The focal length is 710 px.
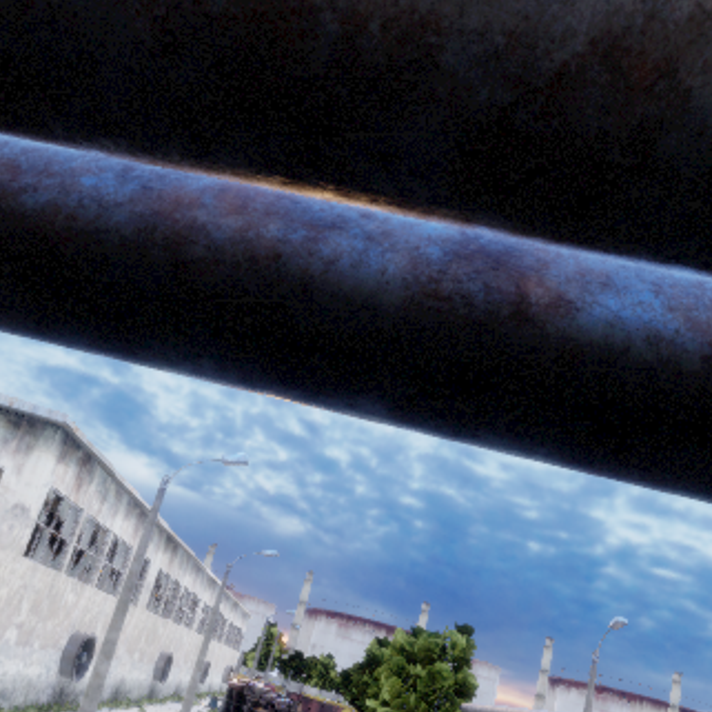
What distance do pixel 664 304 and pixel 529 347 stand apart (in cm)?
33

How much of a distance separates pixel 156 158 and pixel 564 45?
2.14 feet

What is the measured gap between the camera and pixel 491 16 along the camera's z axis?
3.17 ft

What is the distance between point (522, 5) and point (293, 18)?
11.2 inches

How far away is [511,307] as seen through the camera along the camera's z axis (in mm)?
1805

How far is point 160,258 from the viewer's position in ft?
6.05

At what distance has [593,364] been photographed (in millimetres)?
1783

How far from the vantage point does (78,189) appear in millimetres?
1898

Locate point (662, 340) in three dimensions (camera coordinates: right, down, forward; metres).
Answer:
(0.71, -0.02, 1.78)

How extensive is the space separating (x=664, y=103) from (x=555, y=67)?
14 centimetres

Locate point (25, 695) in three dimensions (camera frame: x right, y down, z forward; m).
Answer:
(-12.62, 12.93, 24.27)

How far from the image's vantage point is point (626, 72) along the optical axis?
97 centimetres

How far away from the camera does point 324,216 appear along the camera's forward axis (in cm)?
192

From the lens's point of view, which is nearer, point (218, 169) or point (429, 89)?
point (429, 89)

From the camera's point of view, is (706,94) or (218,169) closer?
(706,94)

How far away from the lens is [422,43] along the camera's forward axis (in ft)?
3.23

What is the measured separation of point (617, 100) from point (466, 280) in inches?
33.7

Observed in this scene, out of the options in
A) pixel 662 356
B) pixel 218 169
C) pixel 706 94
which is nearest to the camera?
pixel 706 94

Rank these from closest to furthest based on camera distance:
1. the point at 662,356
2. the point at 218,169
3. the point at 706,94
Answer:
the point at 706,94 → the point at 218,169 → the point at 662,356

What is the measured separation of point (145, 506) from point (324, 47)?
34.7m

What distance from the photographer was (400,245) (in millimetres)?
1865

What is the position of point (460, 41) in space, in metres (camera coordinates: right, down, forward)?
(0.12, -0.38, 0.98)
